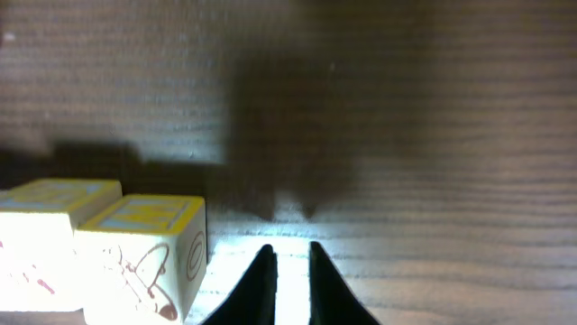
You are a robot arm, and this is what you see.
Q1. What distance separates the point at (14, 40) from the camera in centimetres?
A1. 9.5 centimetres

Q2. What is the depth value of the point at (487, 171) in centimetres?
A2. 10.7 centimetres

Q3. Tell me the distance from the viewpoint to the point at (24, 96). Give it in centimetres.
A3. 9.9 centimetres

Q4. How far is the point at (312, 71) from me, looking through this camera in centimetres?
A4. 9.9 centimetres

